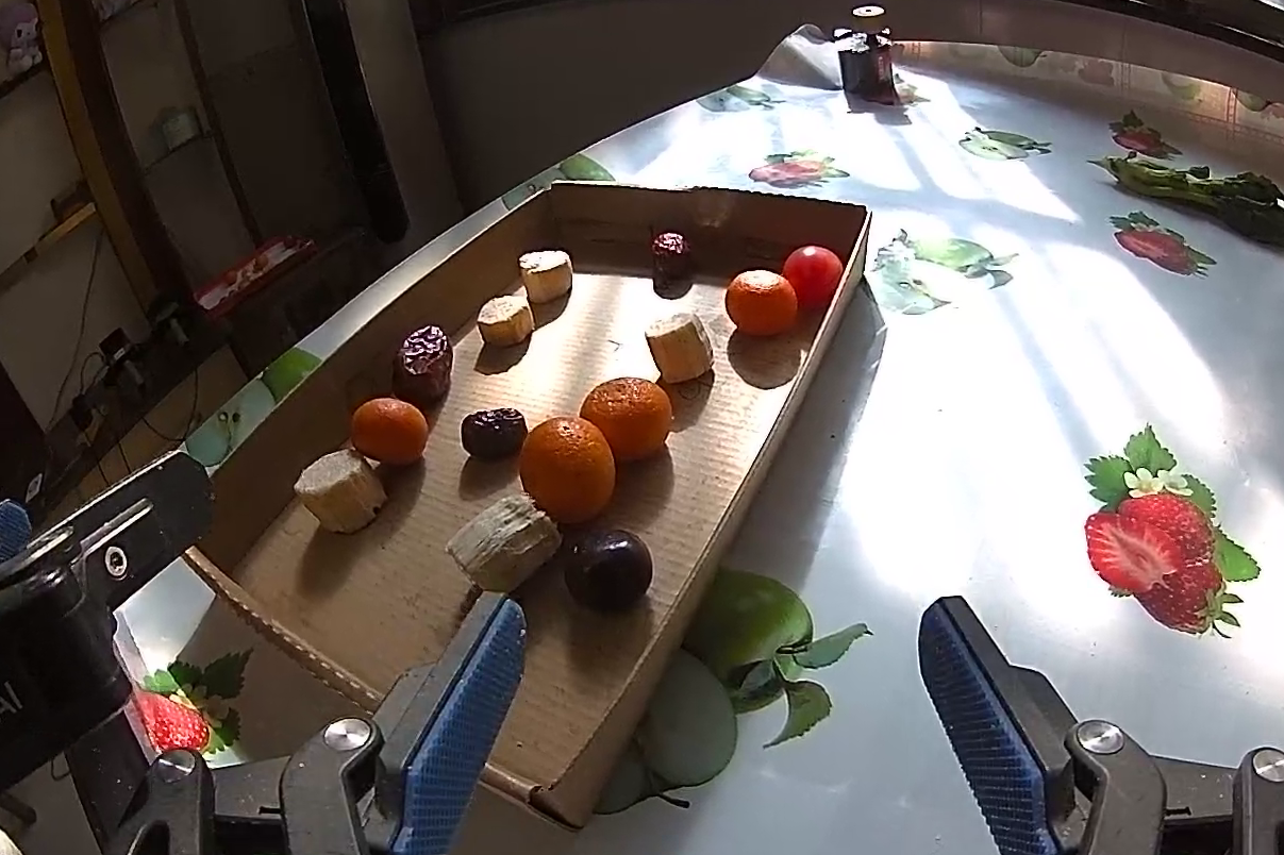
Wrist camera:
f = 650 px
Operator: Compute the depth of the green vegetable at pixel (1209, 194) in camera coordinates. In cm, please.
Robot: Approx. 37.2 cm.
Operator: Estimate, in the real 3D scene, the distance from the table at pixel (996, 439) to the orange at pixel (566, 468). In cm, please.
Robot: Approx. 16.0 cm.
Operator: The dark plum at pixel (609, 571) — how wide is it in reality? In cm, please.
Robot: Approx. 2.7 cm.
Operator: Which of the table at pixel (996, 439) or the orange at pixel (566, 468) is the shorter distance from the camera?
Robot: The orange.
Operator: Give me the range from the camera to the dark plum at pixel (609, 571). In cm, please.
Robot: Approx. 18.8 cm.
